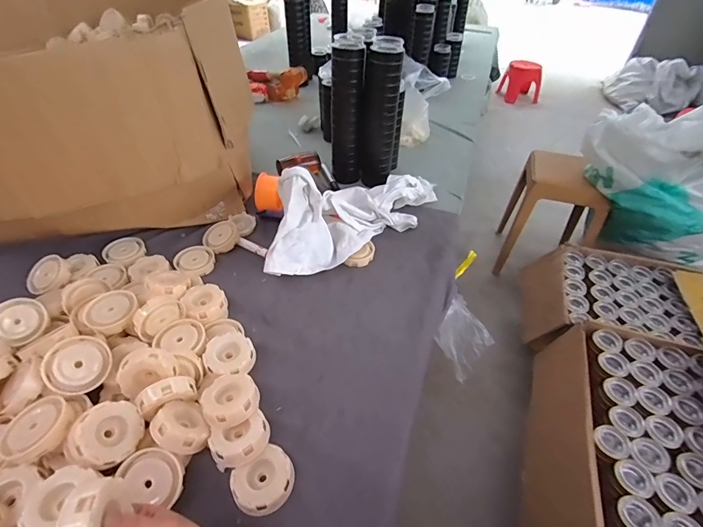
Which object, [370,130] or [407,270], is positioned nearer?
[407,270]

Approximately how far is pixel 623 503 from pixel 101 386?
0.890 metres

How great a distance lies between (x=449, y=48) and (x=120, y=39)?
116.8cm

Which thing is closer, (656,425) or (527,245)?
(656,425)

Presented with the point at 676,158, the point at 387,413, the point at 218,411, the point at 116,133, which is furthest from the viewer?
the point at 676,158

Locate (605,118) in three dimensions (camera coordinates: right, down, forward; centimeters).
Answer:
(79.2, -45.1, 115.2)

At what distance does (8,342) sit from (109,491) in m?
0.367

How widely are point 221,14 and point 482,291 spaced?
129.4 centimetres

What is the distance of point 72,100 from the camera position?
0.519m

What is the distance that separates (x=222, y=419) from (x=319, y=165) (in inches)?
24.94

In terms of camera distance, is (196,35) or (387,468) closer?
(387,468)

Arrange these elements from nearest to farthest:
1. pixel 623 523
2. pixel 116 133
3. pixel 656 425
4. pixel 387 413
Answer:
1. pixel 387 413
2. pixel 116 133
3. pixel 623 523
4. pixel 656 425

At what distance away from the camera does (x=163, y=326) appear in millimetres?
519

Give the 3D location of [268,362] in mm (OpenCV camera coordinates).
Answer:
(-119, 141, 529)

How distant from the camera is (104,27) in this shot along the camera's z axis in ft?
2.856

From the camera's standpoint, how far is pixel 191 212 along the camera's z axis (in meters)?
0.722

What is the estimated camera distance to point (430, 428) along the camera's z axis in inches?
45.32

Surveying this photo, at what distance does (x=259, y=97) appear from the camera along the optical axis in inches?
47.98

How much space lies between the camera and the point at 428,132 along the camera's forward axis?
3.430 ft

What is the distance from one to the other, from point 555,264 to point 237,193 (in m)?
0.951

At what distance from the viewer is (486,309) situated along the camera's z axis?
1.448m

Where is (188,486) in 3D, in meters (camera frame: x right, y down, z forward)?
(-0.178, 0.244, 0.405)

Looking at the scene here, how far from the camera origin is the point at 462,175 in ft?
3.411
